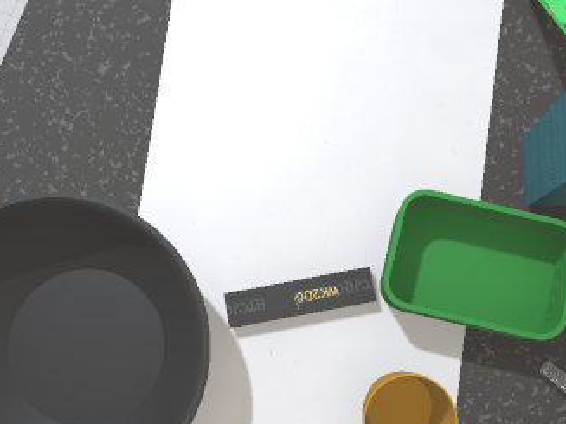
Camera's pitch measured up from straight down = 11°
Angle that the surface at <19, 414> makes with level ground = 40°
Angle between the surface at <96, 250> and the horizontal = 42°
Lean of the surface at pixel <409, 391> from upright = 90°
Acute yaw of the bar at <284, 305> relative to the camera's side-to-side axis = 10°
